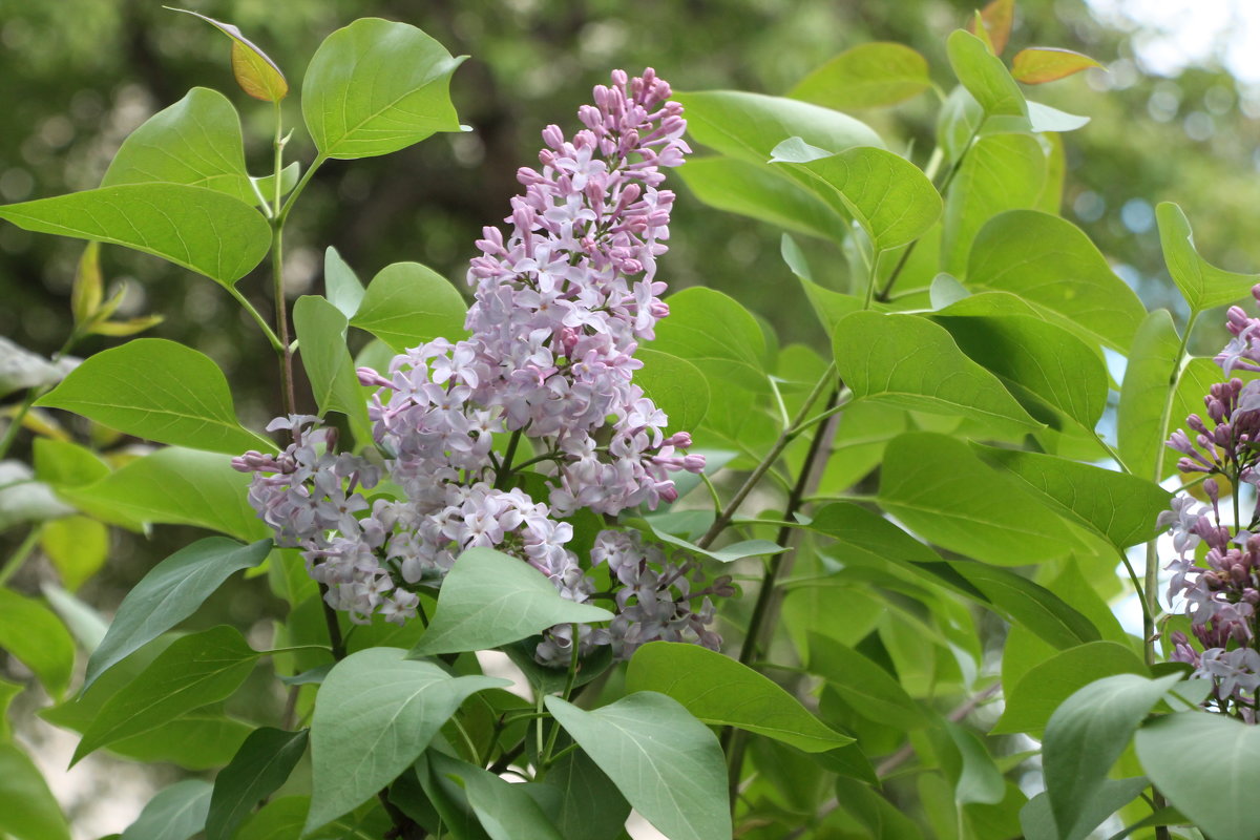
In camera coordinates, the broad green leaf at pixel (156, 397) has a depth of 49 centimeters.
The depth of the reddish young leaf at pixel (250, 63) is 50 centimeters.
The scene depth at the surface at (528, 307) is 45 centimeters.
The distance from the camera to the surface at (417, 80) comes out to 48 centimeters.
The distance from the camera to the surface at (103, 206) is 46 centimeters.
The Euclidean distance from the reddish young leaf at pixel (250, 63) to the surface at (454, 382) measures 12 centimeters.
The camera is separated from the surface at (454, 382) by 46 centimeters.
